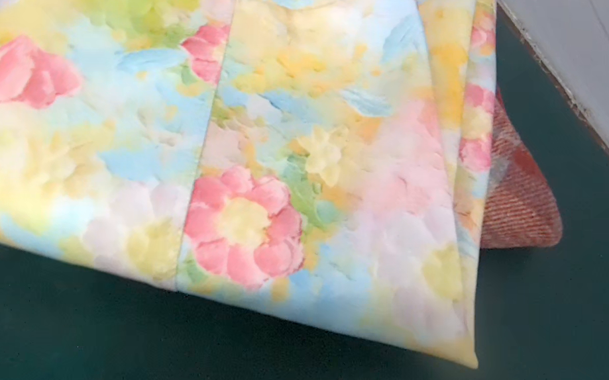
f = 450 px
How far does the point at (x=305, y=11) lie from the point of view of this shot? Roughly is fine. ~10 in
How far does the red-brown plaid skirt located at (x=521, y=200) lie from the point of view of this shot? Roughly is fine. ~9 in
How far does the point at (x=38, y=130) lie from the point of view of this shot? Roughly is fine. ~6 in
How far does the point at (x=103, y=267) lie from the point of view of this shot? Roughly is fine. ~6 in
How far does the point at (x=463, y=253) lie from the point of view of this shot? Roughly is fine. ~8 in
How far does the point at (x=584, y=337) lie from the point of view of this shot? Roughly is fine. ~9 in
